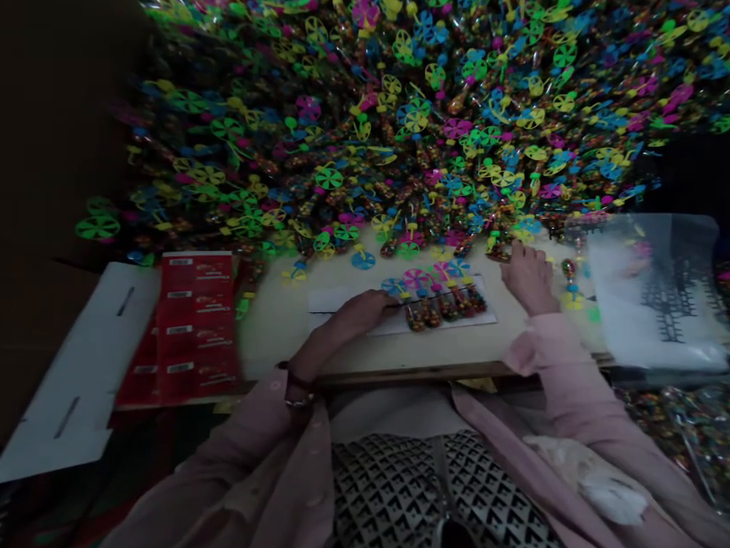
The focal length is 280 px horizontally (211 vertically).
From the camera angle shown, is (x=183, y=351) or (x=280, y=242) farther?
(x=280, y=242)

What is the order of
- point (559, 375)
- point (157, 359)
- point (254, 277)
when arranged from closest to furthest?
point (559, 375)
point (157, 359)
point (254, 277)

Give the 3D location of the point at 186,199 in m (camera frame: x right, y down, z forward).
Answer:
(-0.282, -0.159, 0.491)

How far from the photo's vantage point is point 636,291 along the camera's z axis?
49.2 centimetres

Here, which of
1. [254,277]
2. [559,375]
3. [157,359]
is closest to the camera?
[559,375]

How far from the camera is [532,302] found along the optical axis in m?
0.384

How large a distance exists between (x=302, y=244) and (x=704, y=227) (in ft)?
2.578

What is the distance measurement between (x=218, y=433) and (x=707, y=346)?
2.623ft

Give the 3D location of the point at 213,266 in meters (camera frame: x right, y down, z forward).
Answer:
(-0.226, -0.017, 0.466)

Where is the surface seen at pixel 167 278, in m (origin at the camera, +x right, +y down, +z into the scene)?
(-0.278, 0.008, 0.449)

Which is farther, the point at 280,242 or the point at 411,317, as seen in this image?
the point at 280,242

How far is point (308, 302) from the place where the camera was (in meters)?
0.467

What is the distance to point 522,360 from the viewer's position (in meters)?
0.429

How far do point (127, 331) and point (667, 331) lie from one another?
0.902 meters

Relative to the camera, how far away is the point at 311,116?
0.459 metres

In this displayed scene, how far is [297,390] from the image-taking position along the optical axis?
1.146ft

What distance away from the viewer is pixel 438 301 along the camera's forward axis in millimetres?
451

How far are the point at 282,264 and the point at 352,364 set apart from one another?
0.247 m

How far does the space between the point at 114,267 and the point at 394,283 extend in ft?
1.336

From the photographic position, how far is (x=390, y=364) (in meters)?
0.440

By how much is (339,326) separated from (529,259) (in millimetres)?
324

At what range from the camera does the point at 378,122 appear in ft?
1.637
